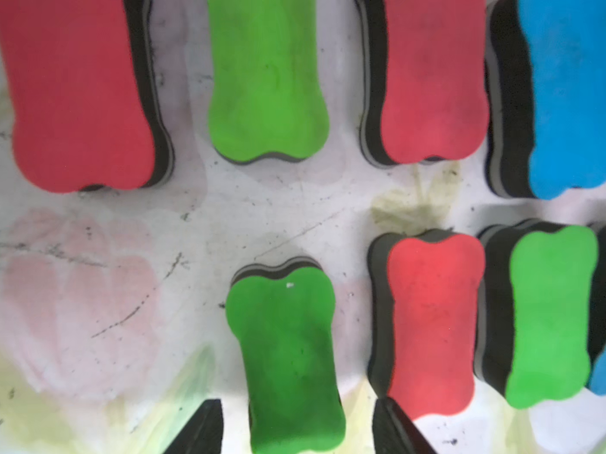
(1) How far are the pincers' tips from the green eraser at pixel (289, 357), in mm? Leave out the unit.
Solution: 19
